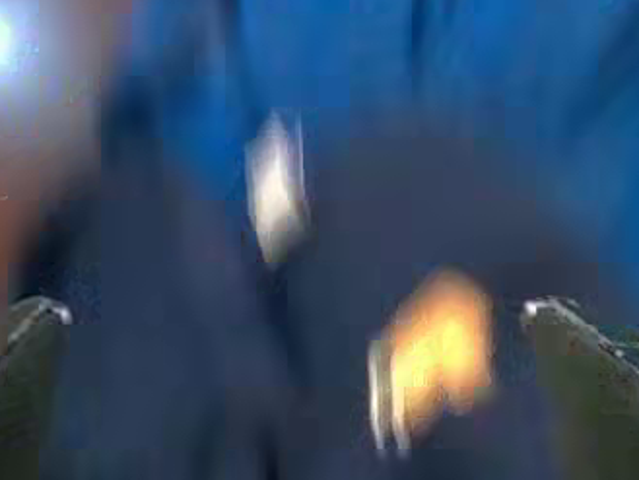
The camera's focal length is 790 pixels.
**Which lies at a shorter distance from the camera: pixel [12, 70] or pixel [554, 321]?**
pixel [554, 321]

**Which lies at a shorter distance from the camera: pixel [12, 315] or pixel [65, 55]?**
pixel [12, 315]

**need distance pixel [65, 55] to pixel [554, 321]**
364 millimeters

